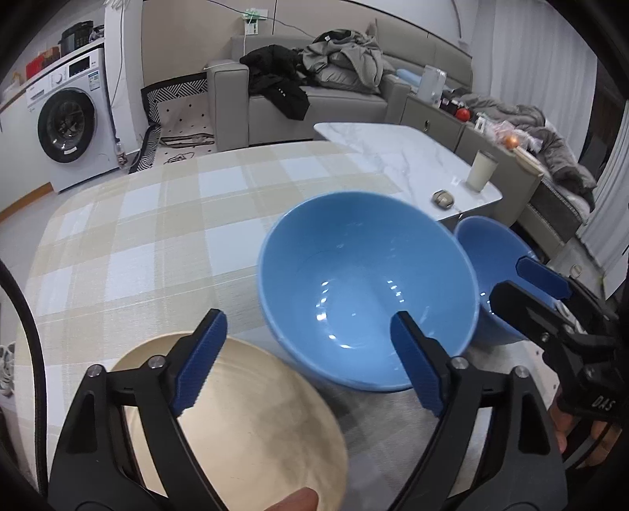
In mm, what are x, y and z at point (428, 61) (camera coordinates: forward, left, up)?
(2274, -1726, 2675)

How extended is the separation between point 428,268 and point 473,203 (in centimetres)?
76.9

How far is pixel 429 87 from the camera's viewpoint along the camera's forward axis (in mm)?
1362

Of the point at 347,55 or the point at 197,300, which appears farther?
the point at 347,55

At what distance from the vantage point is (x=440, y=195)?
66.3 cm

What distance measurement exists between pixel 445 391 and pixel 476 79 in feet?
16.050

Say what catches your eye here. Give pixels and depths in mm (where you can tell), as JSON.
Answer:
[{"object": "washing machine", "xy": [67, 126]}, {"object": "checked table", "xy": [157, 220], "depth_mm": 372}, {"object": "cream plate", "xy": [236, 417], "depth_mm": 189}, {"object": "blue bowl", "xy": [366, 291], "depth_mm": 282}, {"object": "grey sofa", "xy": [315, 98], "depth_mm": 1584}]

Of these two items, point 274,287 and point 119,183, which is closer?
point 274,287

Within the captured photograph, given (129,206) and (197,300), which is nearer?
(197,300)

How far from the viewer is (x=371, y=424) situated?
0.207 metres

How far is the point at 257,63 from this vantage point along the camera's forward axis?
1.344 m

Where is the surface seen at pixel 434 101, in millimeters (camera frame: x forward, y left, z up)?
(1423, -1013, 1175)

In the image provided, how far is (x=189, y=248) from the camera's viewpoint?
0.347 m

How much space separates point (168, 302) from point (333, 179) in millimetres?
405

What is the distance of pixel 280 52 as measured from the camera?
1.388m

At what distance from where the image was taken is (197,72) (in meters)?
1.760

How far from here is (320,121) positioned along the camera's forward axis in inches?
68.93

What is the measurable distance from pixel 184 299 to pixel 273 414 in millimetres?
186
